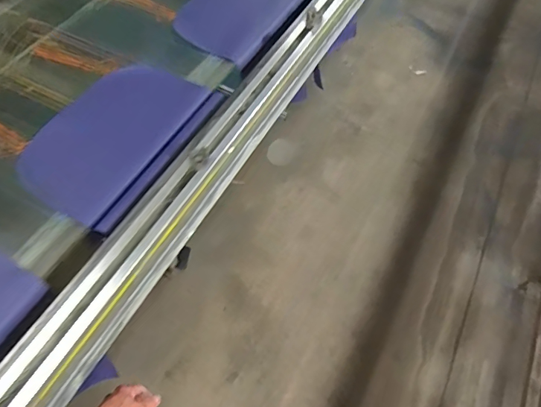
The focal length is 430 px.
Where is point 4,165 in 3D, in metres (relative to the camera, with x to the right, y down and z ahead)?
(-0.494, -0.070, 0.784)

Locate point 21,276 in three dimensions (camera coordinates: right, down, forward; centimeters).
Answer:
(-37.5, 11.1, 63.5)

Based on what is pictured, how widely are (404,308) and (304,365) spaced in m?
0.373

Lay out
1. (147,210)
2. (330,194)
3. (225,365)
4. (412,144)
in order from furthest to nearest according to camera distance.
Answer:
(412,144) > (330,194) > (225,365) > (147,210)

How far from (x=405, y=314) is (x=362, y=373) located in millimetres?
238

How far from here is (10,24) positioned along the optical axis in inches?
38.52

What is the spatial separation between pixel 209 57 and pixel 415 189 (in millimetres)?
1008

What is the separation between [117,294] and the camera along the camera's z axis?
616 millimetres

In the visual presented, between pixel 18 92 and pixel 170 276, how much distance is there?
74.9 centimetres

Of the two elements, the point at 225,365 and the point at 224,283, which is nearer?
the point at 225,365

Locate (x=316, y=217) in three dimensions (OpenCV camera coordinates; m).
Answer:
(0.163, 0.051, 1.551)

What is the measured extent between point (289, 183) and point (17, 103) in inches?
38.82

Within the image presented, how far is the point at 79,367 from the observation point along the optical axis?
0.574 m

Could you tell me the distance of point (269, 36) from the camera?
97.8 cm

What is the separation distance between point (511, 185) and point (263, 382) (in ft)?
3.809

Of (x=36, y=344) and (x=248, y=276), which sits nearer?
(x=36, y=344)

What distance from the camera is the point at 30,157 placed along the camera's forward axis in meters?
0.748

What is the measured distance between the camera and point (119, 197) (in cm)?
73.5

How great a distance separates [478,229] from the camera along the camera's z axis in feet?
5.123

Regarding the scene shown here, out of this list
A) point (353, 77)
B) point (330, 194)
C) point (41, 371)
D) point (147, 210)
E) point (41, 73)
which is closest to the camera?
point (41, 371)

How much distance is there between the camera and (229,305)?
1372 millimetres

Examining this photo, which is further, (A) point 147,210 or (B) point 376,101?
(B) point 376,101

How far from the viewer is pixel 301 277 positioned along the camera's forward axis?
4.668ft
